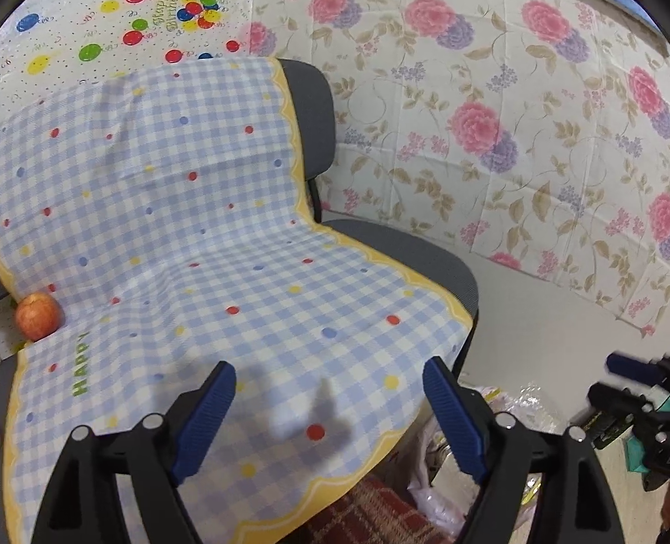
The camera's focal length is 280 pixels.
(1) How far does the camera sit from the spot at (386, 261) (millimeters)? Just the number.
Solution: 409
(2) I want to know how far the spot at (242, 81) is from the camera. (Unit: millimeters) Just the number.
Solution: 402
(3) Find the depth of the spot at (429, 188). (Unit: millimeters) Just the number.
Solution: 585
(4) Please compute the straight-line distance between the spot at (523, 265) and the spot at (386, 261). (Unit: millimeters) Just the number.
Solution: 372
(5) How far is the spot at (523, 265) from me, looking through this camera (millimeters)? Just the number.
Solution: 533
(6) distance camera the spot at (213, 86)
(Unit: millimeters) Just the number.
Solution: 372
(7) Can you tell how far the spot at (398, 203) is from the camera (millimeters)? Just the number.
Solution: 641
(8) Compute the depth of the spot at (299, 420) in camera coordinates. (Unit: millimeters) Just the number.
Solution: 200
